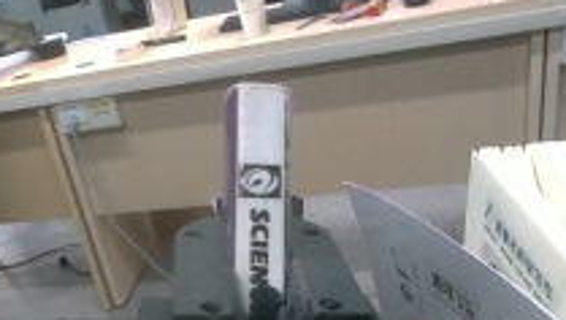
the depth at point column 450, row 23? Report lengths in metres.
That's 1.341 m.
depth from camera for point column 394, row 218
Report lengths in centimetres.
Approximately 19.3 cm.
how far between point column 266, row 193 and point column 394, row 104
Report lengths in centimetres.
Around 137.4 cm.
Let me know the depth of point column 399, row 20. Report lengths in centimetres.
Estimated at 138.1 cm.
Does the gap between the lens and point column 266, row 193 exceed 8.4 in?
nope
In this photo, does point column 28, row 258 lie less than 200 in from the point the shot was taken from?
yep
